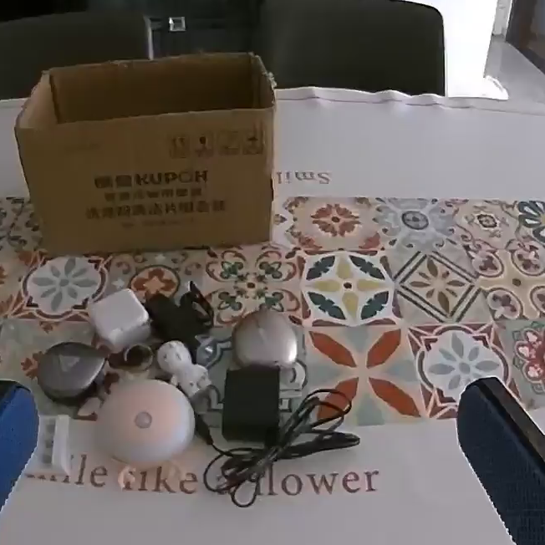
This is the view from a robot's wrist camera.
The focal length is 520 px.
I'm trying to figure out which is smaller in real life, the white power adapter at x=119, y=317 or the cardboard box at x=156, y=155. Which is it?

The white power adapter

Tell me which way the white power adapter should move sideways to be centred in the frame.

Right

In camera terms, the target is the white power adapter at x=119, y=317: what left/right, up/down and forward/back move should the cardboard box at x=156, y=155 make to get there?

Left: 2.6 centimetres, down: 13.9 centimetres, back: 2.8 centimetres

